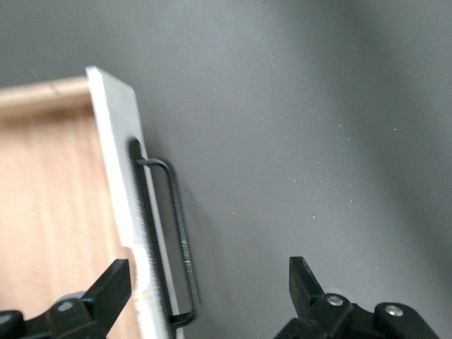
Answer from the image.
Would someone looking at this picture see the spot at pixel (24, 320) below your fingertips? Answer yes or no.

yes

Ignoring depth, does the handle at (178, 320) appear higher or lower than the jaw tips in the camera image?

lower

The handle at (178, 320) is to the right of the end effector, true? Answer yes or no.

no

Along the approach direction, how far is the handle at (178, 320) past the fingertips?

approx. 9.1 centimeters

